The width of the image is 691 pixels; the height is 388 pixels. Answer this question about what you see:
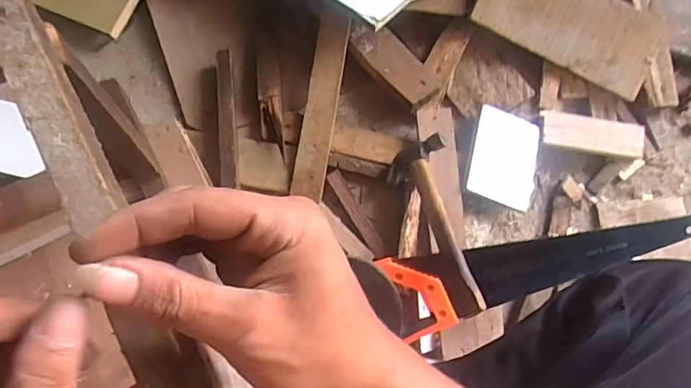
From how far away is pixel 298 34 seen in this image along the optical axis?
0.812 metres

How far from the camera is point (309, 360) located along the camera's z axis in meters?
0.200

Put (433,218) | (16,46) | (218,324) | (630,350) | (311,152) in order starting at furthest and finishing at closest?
(311,152), (433,218), (630,350), (16,46), (218,324)

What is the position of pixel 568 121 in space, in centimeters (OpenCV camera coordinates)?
(33.3, -10.8, 76.7)

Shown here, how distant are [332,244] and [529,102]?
0.665 metres

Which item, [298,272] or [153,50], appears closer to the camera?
[298,272]

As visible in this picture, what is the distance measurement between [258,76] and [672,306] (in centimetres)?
58.8

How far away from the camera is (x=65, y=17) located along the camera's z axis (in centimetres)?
79.6

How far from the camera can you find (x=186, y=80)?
783mm

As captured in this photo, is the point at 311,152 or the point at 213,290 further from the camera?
the point at 311,152

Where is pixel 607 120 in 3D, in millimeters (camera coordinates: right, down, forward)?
(412, -115, 806)

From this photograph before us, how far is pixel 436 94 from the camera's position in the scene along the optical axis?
75.2 centimetres

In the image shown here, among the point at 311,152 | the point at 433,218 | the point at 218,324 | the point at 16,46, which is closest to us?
the point at 218,324

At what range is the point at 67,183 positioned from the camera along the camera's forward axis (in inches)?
9.79

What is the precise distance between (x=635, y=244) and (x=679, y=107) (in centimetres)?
34.0

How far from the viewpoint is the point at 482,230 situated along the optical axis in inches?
29.69

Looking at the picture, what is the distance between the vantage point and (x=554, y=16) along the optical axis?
0.766 metres

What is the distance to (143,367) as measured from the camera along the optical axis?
225 millimetres

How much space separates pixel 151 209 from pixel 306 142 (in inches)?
21.91

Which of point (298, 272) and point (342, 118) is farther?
point (342, 118)

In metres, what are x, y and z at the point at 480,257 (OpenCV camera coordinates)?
(0.172, 0.080, 0.651)

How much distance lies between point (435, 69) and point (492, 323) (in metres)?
0.378
